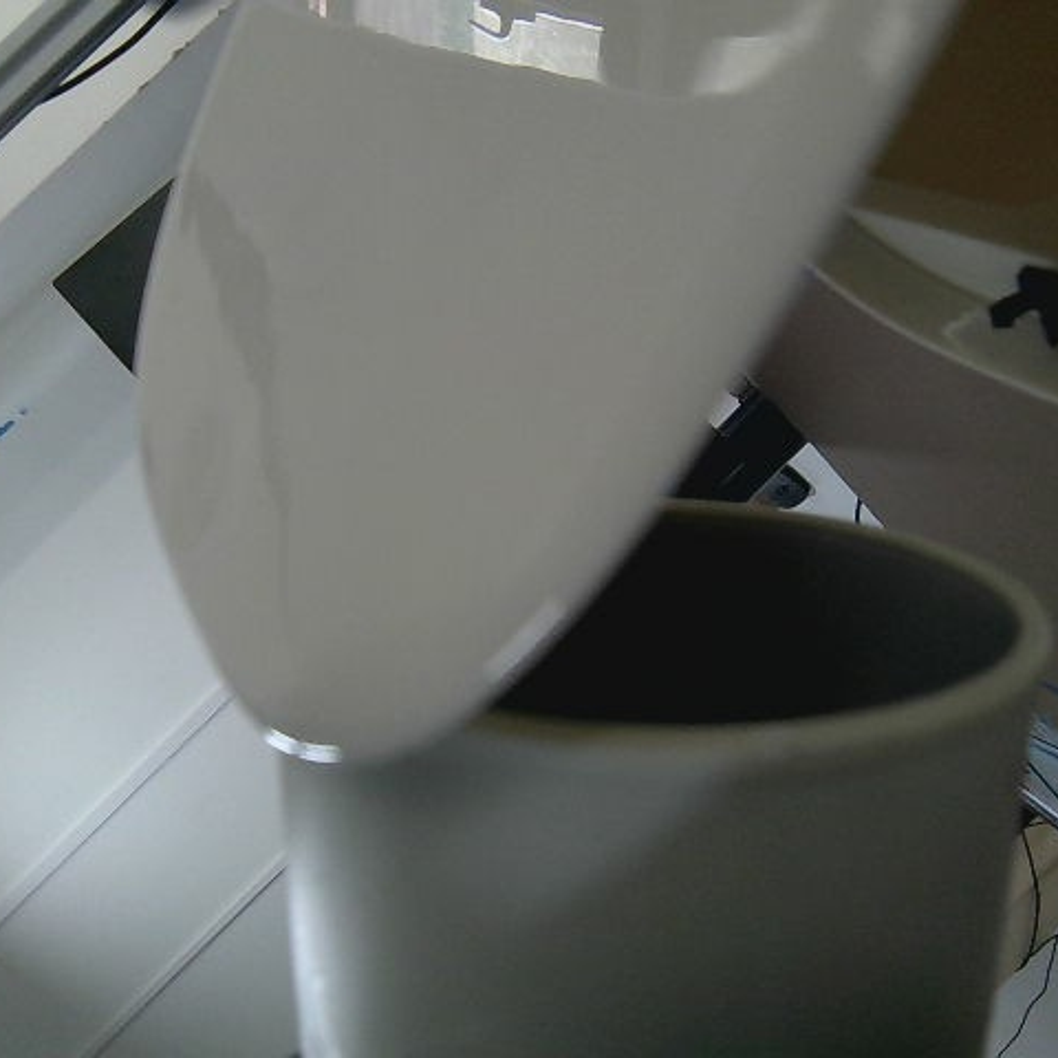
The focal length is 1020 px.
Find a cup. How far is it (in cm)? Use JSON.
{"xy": [719, 836], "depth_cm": 8.2}
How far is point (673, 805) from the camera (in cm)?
8.1
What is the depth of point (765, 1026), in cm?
8.7
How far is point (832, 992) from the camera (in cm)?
8.8
